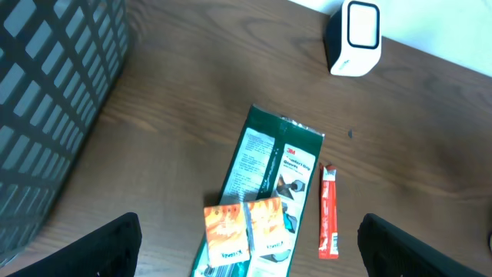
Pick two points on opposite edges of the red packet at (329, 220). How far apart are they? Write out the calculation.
True size ≈ 14.9 cm
Edges: (329, 165), (329, 258)
Size in the image = 258 - 165 = 93 px
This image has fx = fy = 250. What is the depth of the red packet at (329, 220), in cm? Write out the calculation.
Distance = focal length * true size / size in the image = 250 * 14.9 / 93 = 40.1 cm
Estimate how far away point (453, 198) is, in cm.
49.6
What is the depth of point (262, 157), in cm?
40.7
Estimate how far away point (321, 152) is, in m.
0.45
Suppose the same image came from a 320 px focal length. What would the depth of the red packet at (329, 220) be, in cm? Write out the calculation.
Distance = focal length * true size / size in the image = 320 * 14.9 / 93 = 51.3 cm
